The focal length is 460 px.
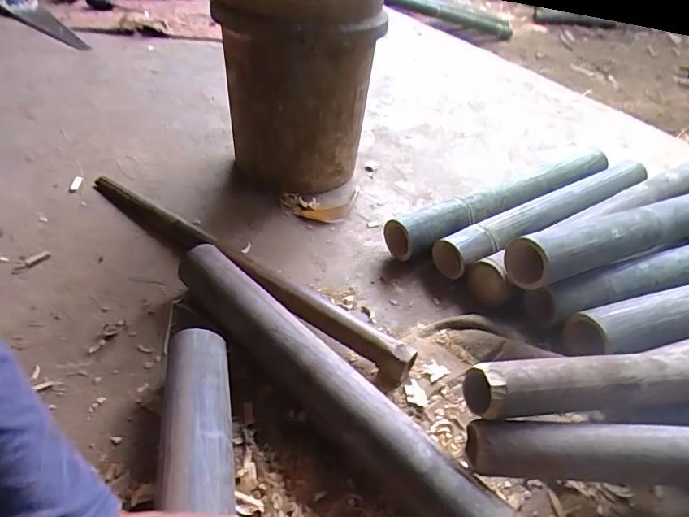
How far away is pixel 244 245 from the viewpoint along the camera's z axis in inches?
30.74

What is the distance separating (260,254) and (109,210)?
12.25 inches

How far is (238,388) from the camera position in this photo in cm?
60.4

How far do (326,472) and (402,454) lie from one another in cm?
10.5

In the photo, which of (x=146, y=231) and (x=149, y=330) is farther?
(x=146, y=231)

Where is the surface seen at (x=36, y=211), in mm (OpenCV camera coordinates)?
(-530, -80, 791)

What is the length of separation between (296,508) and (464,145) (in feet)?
3.044

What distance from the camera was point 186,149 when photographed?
103.3 cm

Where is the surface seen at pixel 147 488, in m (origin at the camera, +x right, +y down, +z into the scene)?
(-0.206, 0.240, 0.479)

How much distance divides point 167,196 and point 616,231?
0.778 metres

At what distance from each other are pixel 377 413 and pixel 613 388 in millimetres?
256

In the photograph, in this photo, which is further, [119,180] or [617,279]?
[119,180]

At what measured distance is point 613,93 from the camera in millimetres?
2047

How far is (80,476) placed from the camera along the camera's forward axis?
13.03 inches

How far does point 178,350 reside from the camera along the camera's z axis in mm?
538

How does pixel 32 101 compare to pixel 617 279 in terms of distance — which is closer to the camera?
pixel 617 279

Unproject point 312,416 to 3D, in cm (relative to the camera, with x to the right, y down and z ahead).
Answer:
(-3.8, 18.6, 54.0)

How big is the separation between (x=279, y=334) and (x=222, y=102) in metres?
0.828

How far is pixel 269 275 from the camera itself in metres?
0.694

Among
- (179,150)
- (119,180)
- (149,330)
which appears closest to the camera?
(149,330)

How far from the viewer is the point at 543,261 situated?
63.8 cm

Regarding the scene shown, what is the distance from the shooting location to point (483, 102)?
134.4cm

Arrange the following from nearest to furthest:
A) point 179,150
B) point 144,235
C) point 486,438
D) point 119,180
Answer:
point 486,438
point 144,235
point 119,180
point 179,150
